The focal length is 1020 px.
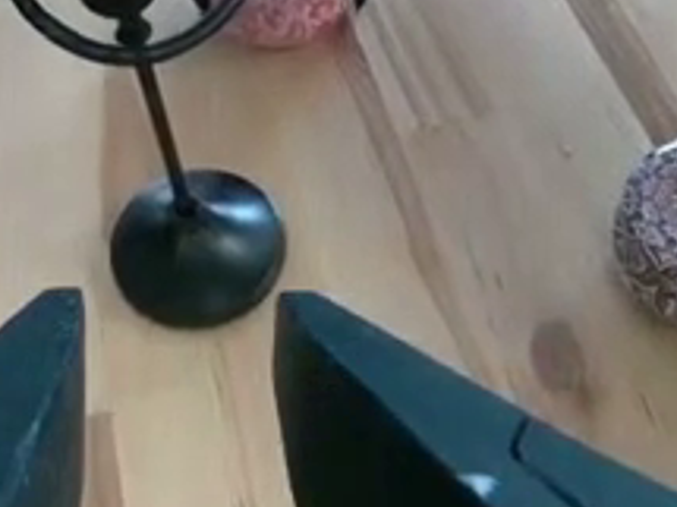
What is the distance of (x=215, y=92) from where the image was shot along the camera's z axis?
1.457 feet

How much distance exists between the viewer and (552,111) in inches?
16.95

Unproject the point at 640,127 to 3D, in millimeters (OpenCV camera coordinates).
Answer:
(113, -50, 425)

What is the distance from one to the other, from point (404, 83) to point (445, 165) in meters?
0.045

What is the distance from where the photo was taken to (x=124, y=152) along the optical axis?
1.412 feet

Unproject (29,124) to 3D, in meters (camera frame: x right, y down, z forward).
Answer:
(-0.137, -0.057, 0.440)

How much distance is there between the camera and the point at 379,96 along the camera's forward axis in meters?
0.439

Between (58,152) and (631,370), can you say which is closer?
(631,370)

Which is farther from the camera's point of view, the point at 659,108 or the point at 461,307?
the point at 659,108

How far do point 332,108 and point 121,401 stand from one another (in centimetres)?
15.3

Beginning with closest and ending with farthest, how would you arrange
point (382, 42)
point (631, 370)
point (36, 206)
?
point (631, 370), point (36, 206), point (382, 42)

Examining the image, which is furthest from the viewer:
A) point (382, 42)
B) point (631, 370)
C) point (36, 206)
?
point (382, 42)

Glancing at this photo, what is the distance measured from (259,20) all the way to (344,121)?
0.057m

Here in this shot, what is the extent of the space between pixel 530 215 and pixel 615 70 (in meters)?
0.078

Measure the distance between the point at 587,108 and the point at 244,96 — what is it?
137mm

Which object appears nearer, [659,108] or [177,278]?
[177,278]

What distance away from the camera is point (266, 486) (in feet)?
1.169

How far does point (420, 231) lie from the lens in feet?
1.328

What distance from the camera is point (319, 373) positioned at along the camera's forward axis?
0.092 metres

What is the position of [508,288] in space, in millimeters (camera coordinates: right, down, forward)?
(58, 11, 392)

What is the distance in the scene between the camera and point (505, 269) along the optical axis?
39.5cm

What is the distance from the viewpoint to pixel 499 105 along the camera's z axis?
1.423ft

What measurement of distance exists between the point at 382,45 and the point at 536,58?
0.205 feet
